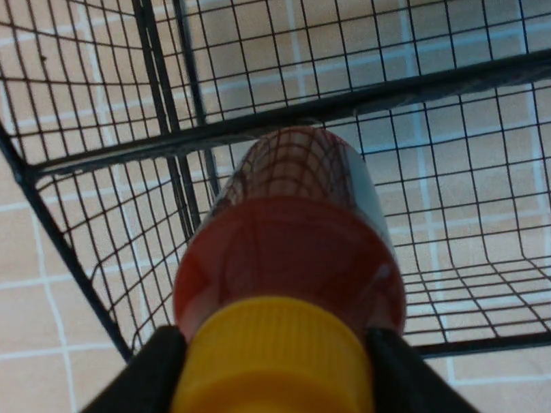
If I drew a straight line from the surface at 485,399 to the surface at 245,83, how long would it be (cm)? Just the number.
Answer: 19
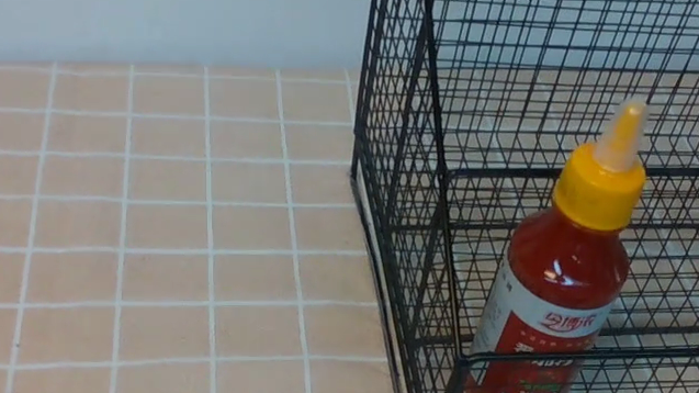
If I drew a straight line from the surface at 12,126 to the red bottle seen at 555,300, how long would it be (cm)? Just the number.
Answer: 38
